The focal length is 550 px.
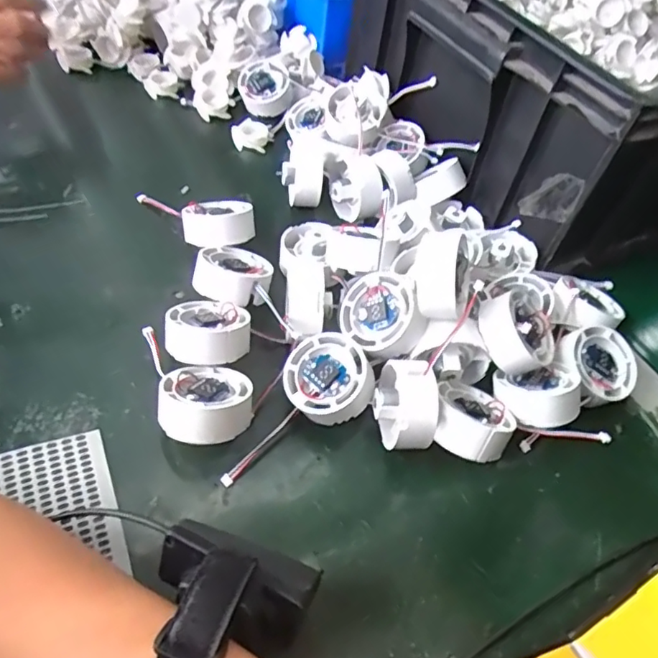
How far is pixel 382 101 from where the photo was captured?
531 millimetres

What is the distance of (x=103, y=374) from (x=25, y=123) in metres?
0.442

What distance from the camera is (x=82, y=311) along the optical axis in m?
0.411

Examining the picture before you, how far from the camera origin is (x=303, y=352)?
361 millimetres

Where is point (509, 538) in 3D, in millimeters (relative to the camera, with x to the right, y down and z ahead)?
(105, 122, 323)

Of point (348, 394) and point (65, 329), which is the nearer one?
point (348, 394)

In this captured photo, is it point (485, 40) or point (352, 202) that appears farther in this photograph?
point (352, 202)

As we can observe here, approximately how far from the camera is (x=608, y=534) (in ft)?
1.099

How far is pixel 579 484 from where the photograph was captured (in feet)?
1.160

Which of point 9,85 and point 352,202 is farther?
point 9,85

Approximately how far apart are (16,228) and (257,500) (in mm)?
311

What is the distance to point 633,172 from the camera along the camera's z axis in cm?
40.4

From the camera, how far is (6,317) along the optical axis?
1.233 feet

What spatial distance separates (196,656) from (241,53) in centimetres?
57.8

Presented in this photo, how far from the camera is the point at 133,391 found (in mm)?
356

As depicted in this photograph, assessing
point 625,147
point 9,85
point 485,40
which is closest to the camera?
point 625,147

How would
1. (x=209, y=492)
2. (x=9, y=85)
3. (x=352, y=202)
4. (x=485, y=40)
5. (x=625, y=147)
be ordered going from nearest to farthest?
(x=209, y=492)
(x=625, y=147)
(x=485, y=40)
(x=352, y=202)
(x=9, y=85)

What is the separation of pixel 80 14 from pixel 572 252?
60.4 cm

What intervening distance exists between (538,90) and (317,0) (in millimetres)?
305

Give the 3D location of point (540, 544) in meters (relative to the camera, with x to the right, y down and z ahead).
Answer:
(0.124, 0.127, 0.325)

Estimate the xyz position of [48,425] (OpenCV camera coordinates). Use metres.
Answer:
(-0.171, 0.059, 0.337)

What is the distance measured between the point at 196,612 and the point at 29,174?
45.7cm

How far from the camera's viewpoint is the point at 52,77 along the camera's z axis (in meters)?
0.598
